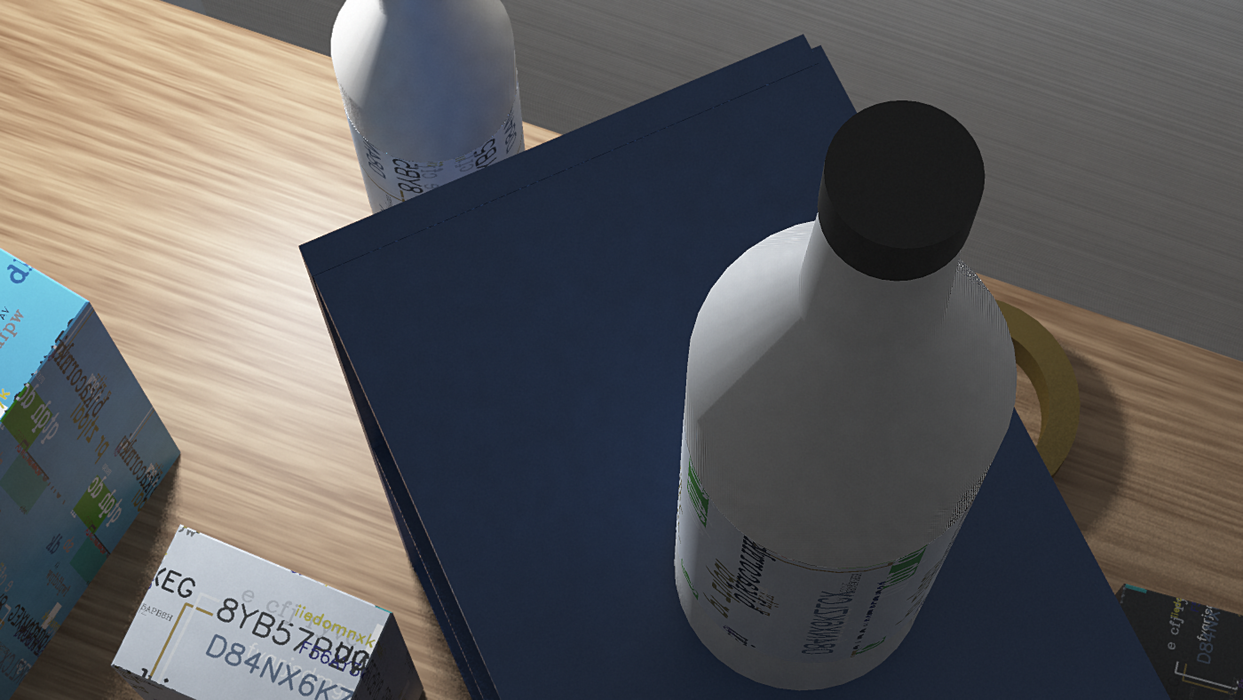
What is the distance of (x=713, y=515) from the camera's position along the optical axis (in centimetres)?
60.3

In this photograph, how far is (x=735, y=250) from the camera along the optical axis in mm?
776

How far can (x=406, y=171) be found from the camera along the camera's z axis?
3.465 feet

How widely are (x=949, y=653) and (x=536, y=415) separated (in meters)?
0.145

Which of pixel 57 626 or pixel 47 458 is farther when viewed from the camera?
pixel 57 626

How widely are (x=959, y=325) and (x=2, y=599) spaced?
2.065 ft

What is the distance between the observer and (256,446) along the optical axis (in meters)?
1.159

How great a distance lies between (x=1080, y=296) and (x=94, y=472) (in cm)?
83.2

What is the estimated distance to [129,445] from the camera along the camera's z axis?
108.8 cm

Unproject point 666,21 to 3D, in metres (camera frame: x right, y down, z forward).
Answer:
(0.028, -0.204, 1.526)

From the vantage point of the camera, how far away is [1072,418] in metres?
1.137

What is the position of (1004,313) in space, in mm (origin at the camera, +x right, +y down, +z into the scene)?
(180, -17, 1154)

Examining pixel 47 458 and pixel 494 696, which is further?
pixel 47 458

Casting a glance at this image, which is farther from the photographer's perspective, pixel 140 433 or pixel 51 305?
pixel 140 433

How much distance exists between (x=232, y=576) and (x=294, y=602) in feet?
0.090

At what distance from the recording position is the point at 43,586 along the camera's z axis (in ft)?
3.555

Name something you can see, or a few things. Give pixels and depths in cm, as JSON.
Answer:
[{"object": "bottle", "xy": [842, 409], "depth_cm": 52.5}]

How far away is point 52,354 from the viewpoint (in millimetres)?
957
